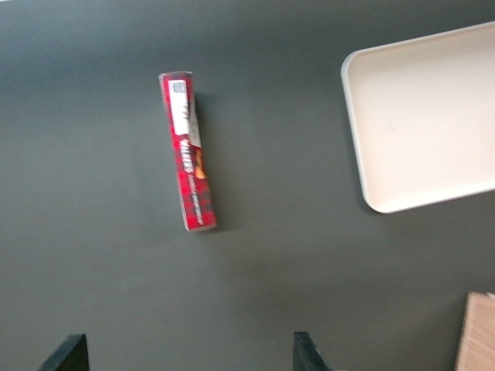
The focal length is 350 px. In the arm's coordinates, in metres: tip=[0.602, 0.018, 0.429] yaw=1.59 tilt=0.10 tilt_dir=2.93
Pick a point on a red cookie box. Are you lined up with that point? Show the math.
Red cookie box: at (189, 152)
Where the gripper would land: (199, 236)
Gap right in the image ≈ -0.012 m
Gap up in the image ≈ 0.128 m
Image right, in the arm's axes = (cos(yaw), sin(yaw)) = (cos(1.59), sin(1.59)) = (-0.019, 1.000)
Image up, in the arm's axes = (-sin(yaw), cos(yaw)) = (-1.000, -0.019)
Move = gap right × image right + gap up × image up = -0.012 × (-0.019, 1.000) + 0.128 × (-1.000, -0.019) = (-0.128, -0.014) m
New position = tip + move = (0.602, 0.018) + (-0.128, -0.014) = (0.474, 0.004) m
Length of the move = √((-0.128)² + (-0.014)²) = 0.129 m
Lined up (within 0.02 m)? 0.129 ≥ 0.02, so no
